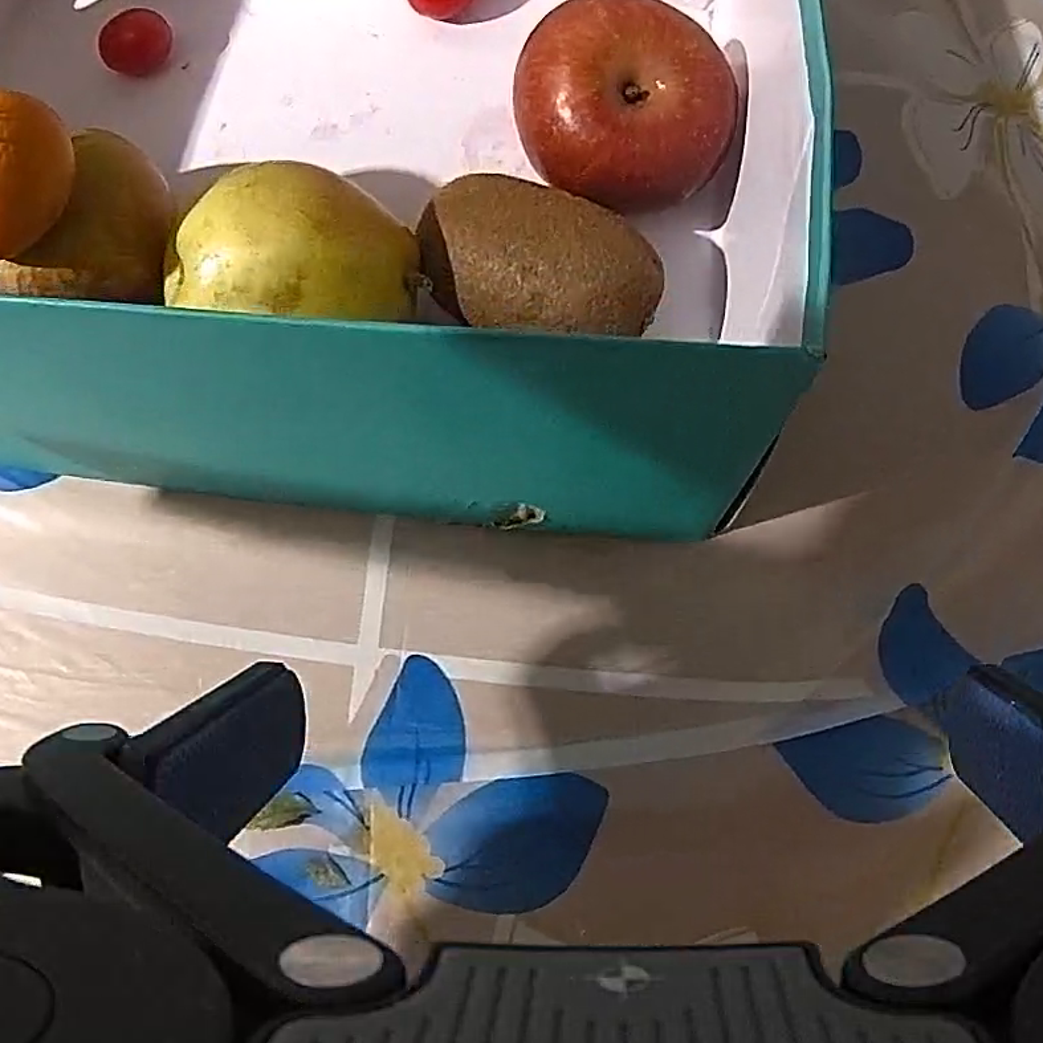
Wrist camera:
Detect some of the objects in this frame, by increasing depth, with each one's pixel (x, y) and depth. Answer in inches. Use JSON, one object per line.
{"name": "yellow pear", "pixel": [301, 239], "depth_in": 8.9}
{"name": "brown kiwi", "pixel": [497, 249], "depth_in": 10.0}
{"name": "red cherry tomato", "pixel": [135, 43], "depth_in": 11.6}

